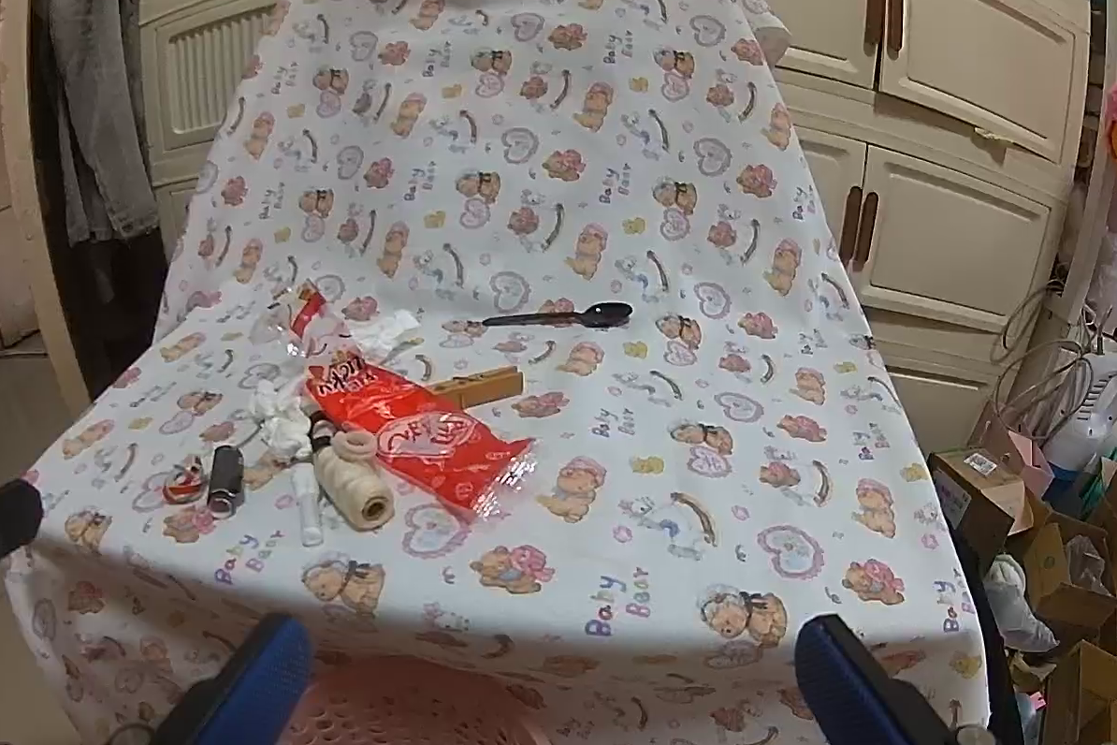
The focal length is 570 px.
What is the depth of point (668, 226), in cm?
44.6
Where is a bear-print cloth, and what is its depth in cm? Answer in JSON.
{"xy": [477, 117], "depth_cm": 43.5}
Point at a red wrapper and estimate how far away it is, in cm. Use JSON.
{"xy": [430, 442], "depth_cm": 29.0}
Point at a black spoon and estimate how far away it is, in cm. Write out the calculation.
Pixel: (602, 315)
Opposite edges: (498, 315), (630, 315)
Apparent span = 630 − 498 = 132 px
Actual span ≈ 10.3 cm
Depth = focal length × actual span ÷ apparent span = 570 × 10.3 ÷ 132 = 44.5 cm
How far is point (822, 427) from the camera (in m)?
0.34
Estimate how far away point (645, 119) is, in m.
0.42
